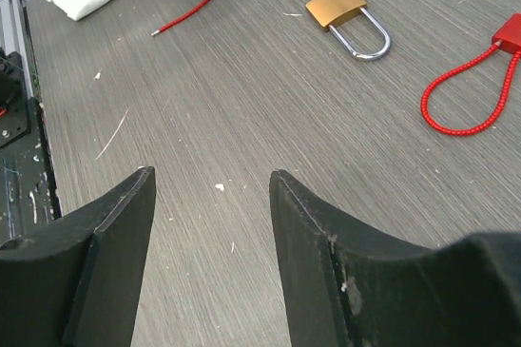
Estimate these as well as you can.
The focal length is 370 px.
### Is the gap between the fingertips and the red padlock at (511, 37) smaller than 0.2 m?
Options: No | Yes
No

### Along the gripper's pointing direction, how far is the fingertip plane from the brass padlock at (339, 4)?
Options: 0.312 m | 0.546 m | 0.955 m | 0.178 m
0.312 m

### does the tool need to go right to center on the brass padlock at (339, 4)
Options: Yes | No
Yes

